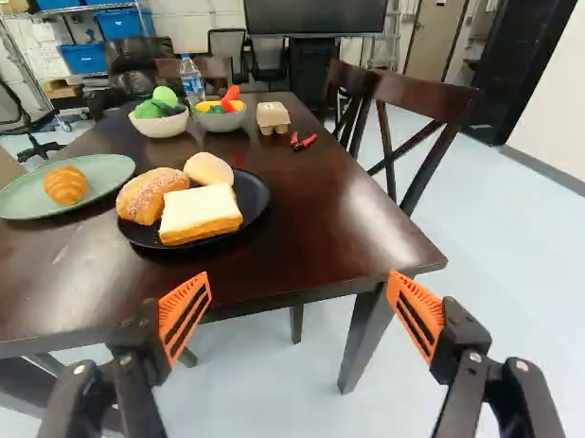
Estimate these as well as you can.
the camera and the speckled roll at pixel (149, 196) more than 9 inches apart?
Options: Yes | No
Yes
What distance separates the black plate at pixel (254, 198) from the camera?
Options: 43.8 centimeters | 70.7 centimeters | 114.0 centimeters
43.8 centimeters
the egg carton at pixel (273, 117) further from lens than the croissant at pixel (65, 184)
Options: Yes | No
Yes
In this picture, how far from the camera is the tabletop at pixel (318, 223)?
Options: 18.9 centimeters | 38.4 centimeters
38.4 centimeters
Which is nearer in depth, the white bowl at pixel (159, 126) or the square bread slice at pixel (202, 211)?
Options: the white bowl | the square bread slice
the square bread slice
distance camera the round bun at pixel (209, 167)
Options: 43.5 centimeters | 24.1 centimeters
43.5 centimeters
